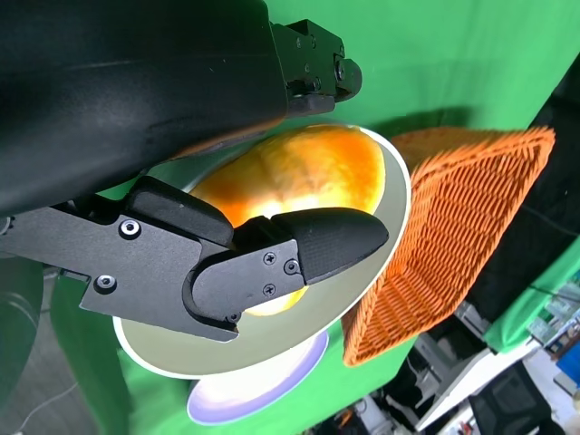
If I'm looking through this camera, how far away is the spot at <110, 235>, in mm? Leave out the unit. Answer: 94
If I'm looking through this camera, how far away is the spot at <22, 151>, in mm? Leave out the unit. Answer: 60
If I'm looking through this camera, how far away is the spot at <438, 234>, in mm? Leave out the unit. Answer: 449
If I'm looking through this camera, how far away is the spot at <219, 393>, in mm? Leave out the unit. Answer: 470
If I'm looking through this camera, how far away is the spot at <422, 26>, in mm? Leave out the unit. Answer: 281
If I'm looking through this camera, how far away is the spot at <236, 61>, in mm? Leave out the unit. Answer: 87
